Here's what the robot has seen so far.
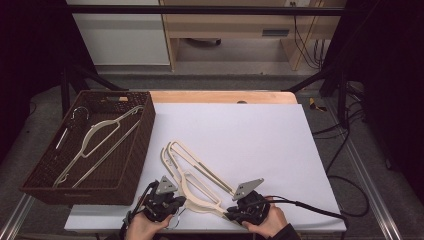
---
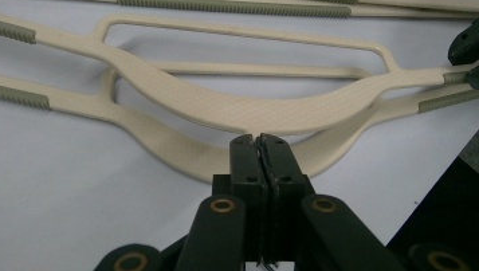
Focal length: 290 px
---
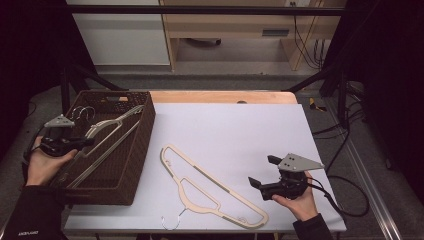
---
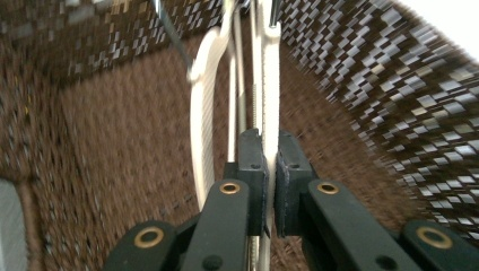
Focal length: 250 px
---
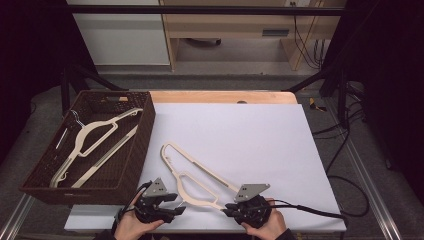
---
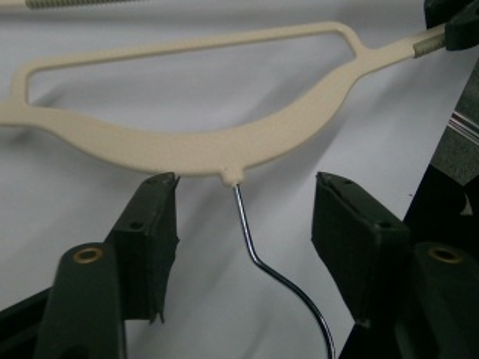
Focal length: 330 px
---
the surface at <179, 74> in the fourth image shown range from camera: 27.8 cm.
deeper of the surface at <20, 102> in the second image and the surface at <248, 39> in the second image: The surface at <248, 39> in the second image.
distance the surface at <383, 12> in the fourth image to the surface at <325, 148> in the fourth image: 12.0 cm.
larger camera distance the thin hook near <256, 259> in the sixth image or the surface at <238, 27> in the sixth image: The surface at <238, 27> in the sixth image.
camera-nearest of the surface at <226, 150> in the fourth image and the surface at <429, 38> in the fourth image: The surface at <429, 38> in the fourth image.
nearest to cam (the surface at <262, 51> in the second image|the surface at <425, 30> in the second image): The surface at <262, 51> in the second image.
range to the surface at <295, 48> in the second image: 18.2 cm.
